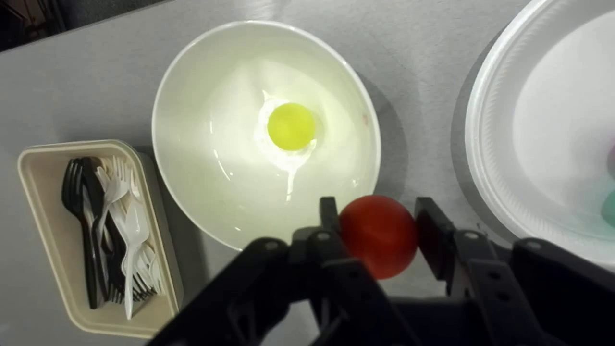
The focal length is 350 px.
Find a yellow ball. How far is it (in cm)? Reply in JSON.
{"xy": [291, 127], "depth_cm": 28.7}
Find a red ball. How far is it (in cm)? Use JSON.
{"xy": [380, 240], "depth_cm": 15.2}
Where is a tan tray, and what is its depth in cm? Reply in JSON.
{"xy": [62, 259], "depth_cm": 40.4}
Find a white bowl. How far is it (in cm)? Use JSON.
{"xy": [215, 120], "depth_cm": 32.2}
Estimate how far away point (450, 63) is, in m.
0.28
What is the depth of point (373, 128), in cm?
23.2
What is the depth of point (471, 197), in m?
0.31
